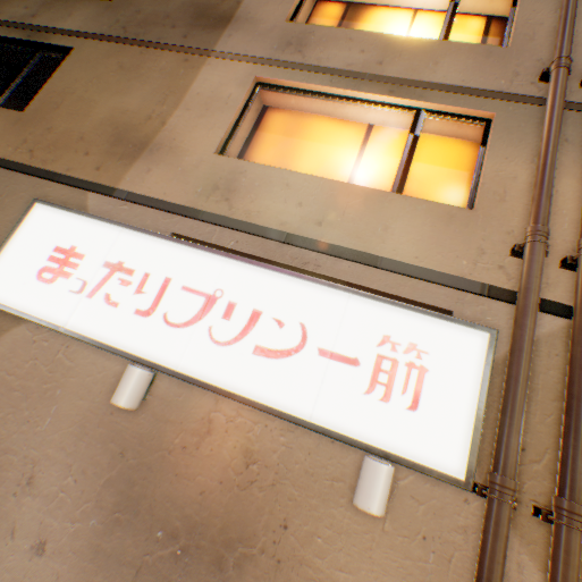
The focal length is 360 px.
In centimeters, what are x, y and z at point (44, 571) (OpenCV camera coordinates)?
(-240, 273, 393)

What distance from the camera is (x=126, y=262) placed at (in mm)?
4688

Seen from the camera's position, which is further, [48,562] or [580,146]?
[580,146]

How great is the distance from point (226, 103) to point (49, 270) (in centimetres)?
351

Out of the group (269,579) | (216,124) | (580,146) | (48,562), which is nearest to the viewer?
(269,579)

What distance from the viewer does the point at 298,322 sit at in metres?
4.05

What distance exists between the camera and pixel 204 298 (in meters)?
4.34

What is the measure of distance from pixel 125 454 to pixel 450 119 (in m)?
6.00

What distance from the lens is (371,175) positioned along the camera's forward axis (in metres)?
5.45

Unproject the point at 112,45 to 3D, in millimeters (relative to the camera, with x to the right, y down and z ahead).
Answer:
(-3281, -4549, 6609)

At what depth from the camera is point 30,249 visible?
16.4ft

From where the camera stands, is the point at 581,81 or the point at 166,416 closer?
the point at 166,416

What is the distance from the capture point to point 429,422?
351cm

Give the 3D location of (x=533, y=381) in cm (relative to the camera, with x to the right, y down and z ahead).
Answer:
(250, 92, 366)

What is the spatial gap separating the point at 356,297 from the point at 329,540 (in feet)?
7.65

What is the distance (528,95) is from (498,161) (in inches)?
49.8

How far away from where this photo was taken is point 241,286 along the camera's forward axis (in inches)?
170

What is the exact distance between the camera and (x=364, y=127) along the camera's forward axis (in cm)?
578

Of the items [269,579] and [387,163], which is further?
[387,163]

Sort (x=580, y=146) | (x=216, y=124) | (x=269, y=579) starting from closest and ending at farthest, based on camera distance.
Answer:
(x=269, y=579) → (x=580, y=146) → (x=216, y=124)

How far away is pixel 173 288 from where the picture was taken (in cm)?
445

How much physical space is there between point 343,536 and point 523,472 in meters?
1.80

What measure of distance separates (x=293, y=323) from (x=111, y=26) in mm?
7003
